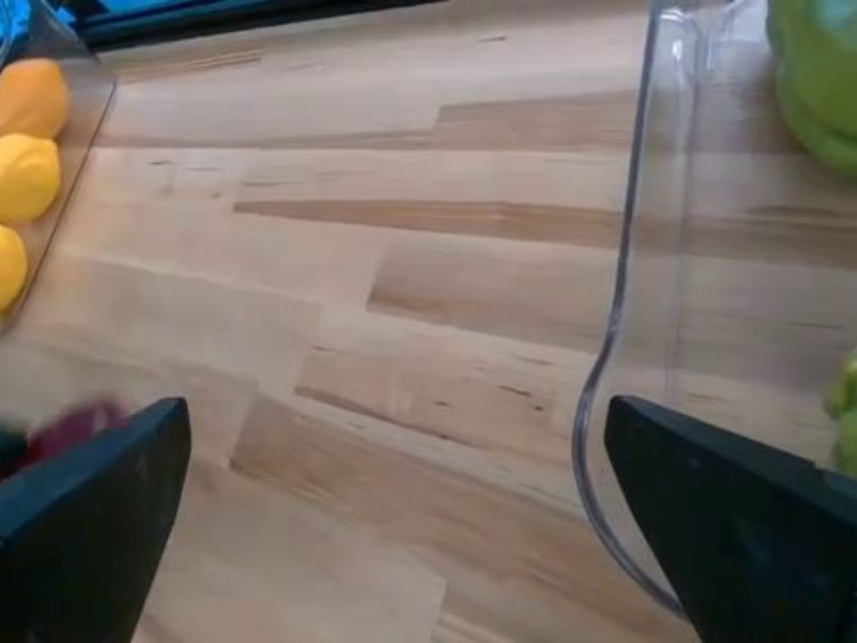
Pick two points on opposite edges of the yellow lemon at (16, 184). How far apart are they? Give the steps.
Physical size: about 6.2 cm
Edges: (16, 134), (16, 222)
Apparent size = 222 - 134 = 88 px
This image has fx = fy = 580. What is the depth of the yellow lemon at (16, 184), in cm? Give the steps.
Depth = focal length * physical size / apparent size = 580 * 6.2 / 88 = 40.9 cm
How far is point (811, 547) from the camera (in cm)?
6.6
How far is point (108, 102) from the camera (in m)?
0.457
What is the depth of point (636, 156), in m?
0.239
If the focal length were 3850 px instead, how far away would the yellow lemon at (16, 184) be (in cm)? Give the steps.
Depth = focal length * physical size / apparent size = 3850 * 6.2 / 88 = 271.2 cm
